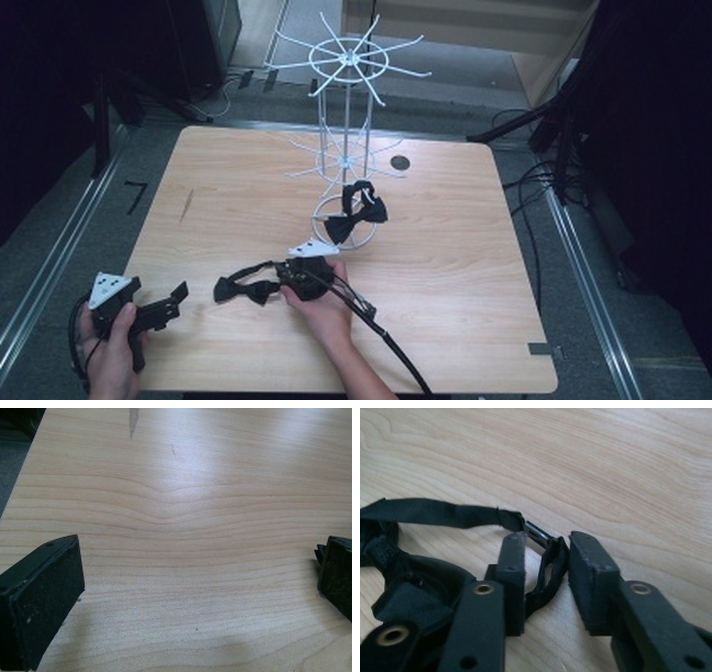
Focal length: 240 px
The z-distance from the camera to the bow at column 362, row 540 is 4.9 in.
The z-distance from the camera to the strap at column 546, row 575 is 3.8 in.
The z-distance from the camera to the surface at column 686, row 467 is 5.2 in.
